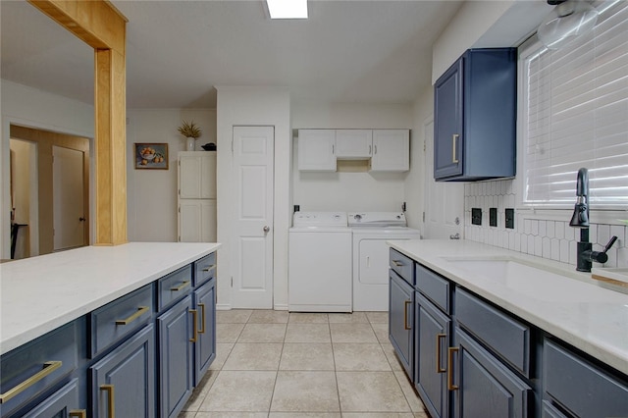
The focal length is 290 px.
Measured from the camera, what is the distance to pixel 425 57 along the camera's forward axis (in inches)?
95.0

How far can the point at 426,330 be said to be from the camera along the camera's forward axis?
1.49 m

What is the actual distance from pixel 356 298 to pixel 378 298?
0.78 ft

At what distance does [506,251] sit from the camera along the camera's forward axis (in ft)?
5.44

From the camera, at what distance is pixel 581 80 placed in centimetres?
129

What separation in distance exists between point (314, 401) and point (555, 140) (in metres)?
1.93

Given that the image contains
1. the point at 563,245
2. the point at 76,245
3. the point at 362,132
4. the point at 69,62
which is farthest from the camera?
the point at 76,245

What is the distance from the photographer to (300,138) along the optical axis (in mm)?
3480

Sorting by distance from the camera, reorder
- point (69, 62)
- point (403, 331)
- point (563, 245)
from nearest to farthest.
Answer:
point (563, 245), point (403, 331), point (69, 62)

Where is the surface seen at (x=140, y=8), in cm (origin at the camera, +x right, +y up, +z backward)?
(-111, 129, -184)

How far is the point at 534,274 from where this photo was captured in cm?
133

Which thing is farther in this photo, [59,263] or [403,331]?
[403,331]

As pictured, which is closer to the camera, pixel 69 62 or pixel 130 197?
pixel 69 62

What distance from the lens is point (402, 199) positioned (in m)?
3.71

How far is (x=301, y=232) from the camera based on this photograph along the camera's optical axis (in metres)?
3.08

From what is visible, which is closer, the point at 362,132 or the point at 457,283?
the point at 457,283

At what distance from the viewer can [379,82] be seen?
292cm

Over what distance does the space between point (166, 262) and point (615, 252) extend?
1893 millimetres

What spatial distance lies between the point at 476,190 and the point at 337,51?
1.54 m

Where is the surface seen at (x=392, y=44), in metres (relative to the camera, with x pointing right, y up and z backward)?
(0.61, 1.27, -2.21)

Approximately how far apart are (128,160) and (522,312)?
4.39m

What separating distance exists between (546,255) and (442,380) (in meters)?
0.80

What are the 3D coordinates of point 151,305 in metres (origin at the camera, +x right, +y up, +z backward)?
(-0.68, -0.40, -1.20)
